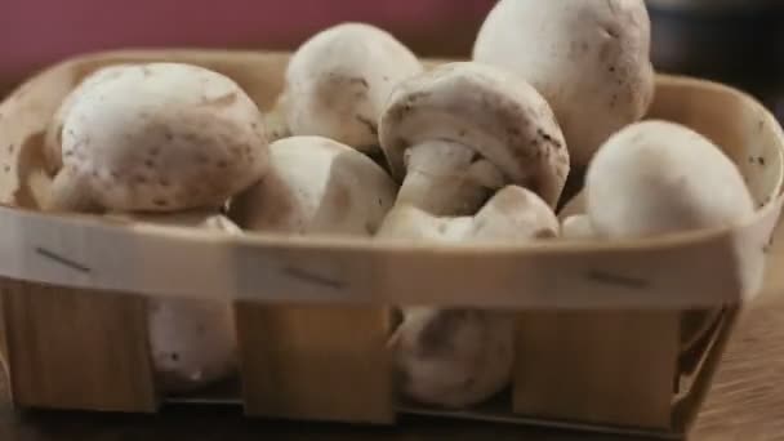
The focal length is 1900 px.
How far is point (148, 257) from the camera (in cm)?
46.4
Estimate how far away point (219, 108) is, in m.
0.50
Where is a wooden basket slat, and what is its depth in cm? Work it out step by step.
Position in the image: (316, 362)
Edge pixels: (240, 347), (391, 378)
Size in the image = sqrt((391 - 240)^2 + (378 - 347)^2) = 154 px
Physical size: about 3.9 cm
Distance from the camera = focal length * physical size / size in the image = 1900 * 3.9 / 154 = 48.1 cm
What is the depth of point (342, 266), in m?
0.46
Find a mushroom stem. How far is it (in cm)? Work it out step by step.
Position in the image: (448, 178)
Edge pixels: (406, 176), (503, 182)
Size in the image = sqrt((503 - 406)^2 + (182 - 176)^2) = 97 px
Physical size: about 2.6 cm
Distance from the camera = focal length * physical size / size in the image = 1900 * 2.6 / 97 = 50.9 cm
